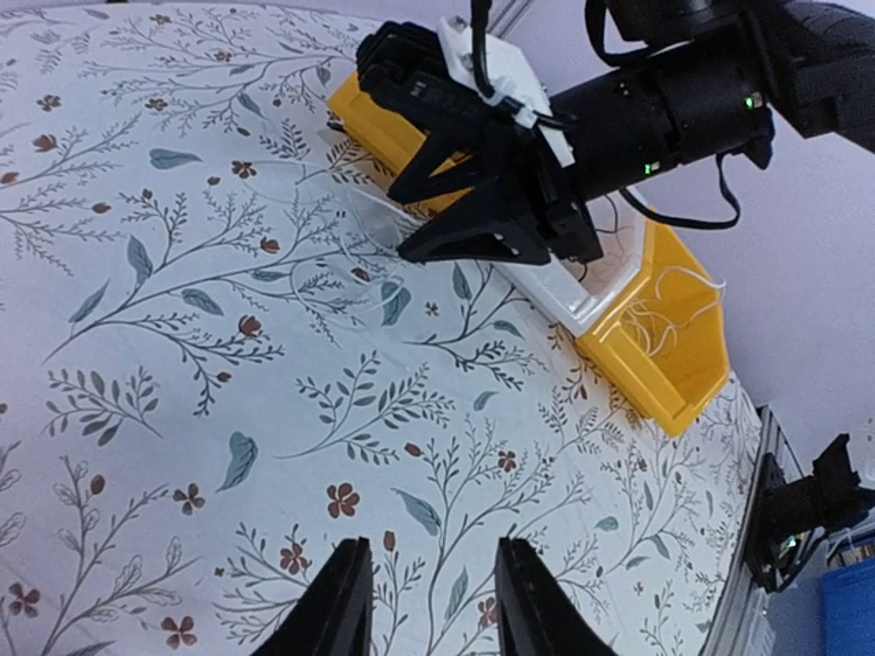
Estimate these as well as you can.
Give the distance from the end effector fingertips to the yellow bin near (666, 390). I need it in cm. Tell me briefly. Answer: Close to 28.8 cm.
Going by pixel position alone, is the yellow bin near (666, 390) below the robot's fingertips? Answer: No.
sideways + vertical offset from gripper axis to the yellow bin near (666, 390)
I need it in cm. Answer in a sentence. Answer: Go 17.5 cm to the right and 9.8 cm down.
